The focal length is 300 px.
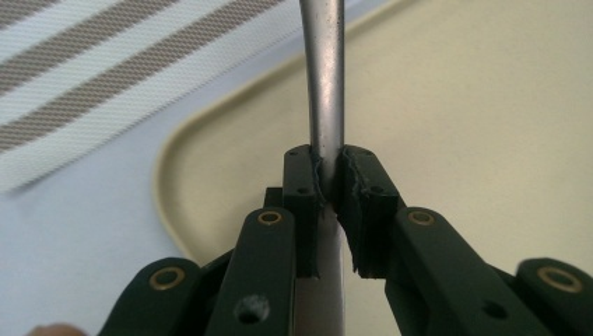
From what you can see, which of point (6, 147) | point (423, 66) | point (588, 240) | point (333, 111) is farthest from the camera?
point (588, 240)

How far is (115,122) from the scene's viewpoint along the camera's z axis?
0.439ft

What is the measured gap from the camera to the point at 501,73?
16.7 cm

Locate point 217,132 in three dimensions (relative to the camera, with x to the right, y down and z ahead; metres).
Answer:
(-0.036, -0.016, 0.138)

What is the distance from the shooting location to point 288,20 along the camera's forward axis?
14.8 cm

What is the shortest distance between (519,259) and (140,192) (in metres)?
0.205

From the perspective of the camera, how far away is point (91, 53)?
13.2cm

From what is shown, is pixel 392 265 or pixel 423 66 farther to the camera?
pixel 423 66

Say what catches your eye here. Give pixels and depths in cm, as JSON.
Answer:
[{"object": "tray", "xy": [474, 126], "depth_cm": 16.5}]

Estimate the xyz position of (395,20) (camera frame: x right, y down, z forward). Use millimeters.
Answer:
(50, -75, 154)

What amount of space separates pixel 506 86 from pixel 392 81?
7.0 centimetres

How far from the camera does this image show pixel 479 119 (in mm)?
165

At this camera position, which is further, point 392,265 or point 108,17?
point 108,17

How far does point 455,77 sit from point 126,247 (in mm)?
184

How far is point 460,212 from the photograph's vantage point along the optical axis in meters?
0.164

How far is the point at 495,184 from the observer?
0.168m

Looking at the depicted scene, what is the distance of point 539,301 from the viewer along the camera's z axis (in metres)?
0.053

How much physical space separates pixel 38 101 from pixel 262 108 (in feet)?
0.311
